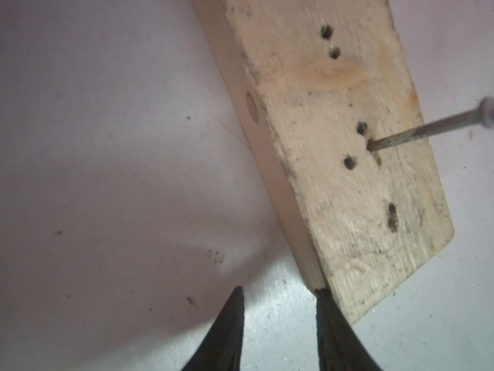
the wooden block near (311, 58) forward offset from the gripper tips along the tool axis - 0.036 metres
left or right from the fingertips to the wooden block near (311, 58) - Right
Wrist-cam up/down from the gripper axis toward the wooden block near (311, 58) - Up
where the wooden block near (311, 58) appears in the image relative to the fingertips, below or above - Above
